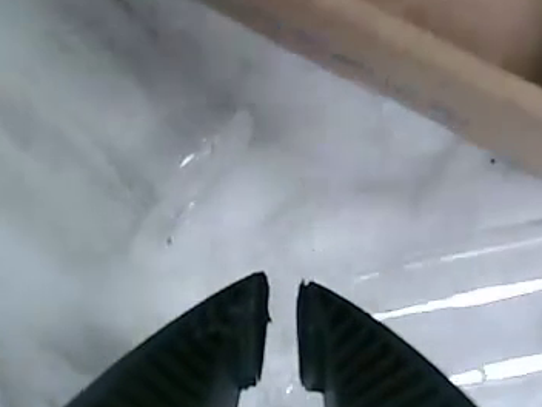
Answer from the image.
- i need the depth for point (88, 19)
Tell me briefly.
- Looks like 7.3in.
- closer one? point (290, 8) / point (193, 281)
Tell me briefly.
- Point (290, 8) is nearer the lens.
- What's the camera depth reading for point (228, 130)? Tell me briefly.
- Around 7.1in.
